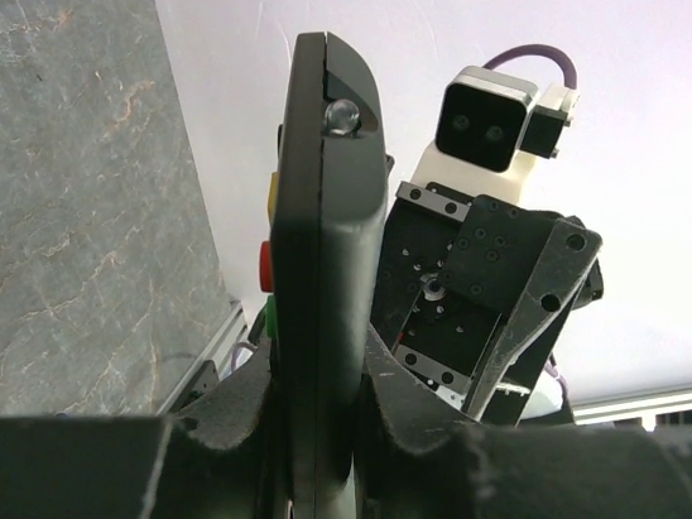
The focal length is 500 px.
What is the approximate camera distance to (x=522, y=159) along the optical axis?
10.29 inches

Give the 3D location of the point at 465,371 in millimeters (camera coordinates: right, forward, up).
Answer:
(60, 250, -57)

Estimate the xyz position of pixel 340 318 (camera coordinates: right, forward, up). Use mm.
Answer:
(-1, 72, -9)

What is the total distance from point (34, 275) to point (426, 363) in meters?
0.271

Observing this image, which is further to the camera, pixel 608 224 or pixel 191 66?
pixel 608 224

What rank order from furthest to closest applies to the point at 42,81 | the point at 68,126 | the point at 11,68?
1. the point at 68,126
2. the point at 42,81
3. the point at 11,68

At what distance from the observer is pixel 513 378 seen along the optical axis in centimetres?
22.6

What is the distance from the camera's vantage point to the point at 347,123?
0.076 metres

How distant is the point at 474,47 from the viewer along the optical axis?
0.729 m

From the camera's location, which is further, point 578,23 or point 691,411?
point 691,411

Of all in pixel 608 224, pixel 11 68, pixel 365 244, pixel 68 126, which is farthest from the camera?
pixel 608 224

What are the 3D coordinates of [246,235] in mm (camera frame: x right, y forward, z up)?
(-157, 781, 38)

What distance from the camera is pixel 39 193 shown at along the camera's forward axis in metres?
0.355

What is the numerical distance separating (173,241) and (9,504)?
590 mm

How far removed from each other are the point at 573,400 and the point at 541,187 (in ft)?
1.258

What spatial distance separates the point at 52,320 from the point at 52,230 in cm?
6.8

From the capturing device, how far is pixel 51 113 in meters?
0.386

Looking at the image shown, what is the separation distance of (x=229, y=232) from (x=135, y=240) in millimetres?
289

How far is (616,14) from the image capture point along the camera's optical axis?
0.717 meters

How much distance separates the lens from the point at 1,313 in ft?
0.975

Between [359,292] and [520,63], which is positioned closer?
[359,292]

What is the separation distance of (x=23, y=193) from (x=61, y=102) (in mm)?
109

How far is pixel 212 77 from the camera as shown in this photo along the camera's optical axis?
0.725 meters
